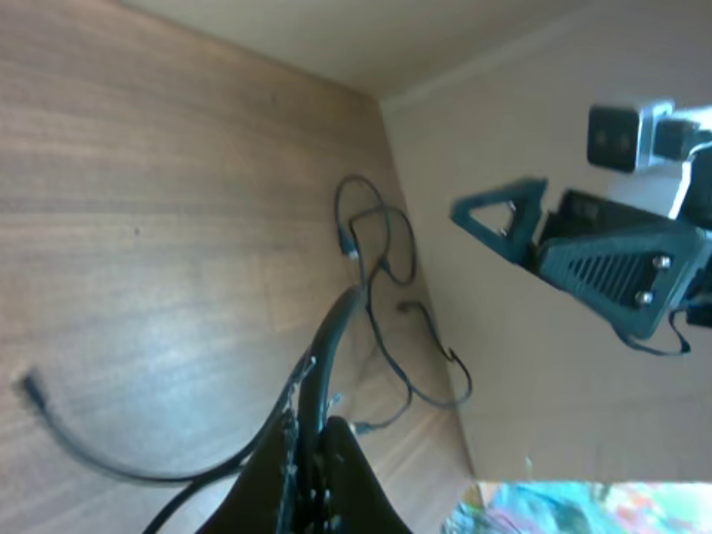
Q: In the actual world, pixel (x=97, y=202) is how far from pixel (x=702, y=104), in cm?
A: 82.7 cm.
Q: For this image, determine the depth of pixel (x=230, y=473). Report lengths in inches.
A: 18.7 in.
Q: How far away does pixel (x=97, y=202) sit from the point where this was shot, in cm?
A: 41.8 cm.
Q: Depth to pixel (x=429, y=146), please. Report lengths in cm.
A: 95.4 cm.
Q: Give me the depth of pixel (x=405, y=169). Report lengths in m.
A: 0.985 m.
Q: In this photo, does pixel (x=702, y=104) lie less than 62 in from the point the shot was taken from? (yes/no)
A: Yes.
